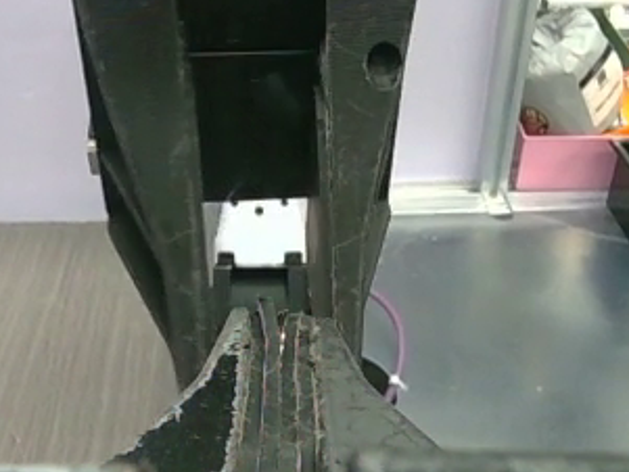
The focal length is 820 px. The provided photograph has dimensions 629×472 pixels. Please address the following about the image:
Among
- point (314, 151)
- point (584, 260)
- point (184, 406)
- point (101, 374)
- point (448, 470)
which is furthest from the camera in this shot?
point (584, 260)

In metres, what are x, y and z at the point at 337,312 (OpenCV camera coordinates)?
(0.005, 0.016, 0.173)

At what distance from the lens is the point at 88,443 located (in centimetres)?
62.9

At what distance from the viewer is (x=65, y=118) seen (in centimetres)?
83.6

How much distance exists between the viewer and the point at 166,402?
664mm

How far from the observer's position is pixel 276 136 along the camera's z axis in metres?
0.21

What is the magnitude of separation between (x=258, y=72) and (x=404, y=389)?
515mm

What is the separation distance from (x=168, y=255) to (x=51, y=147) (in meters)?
0.73

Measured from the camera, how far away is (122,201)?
0.666 feet

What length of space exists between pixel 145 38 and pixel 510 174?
2.577ft

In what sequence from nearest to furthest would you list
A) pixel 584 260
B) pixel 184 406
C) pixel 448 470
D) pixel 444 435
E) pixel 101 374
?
pixel 448 470, pixel 184 406, pixel 444 435, pixel 101 374, pixel 584 260

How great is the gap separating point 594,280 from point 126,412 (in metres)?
0.45

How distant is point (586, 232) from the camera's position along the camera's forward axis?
0.85m

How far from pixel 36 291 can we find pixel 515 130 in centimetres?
51.1

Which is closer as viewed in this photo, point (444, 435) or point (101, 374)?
point (444, 435)

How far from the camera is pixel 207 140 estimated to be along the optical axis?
8.15 inches

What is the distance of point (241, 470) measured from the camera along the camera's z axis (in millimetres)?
82

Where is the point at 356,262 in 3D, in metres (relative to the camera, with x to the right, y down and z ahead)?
(0.009, 0.006, 0.173)

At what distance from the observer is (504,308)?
758 mm

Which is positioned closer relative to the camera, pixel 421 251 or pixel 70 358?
pixel 70 358

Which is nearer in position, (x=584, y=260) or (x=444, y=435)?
(x=444, y=435)

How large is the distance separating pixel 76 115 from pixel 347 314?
0.72 m

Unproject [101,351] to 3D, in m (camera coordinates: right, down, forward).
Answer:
(-0.185, 0.101, 0.710)
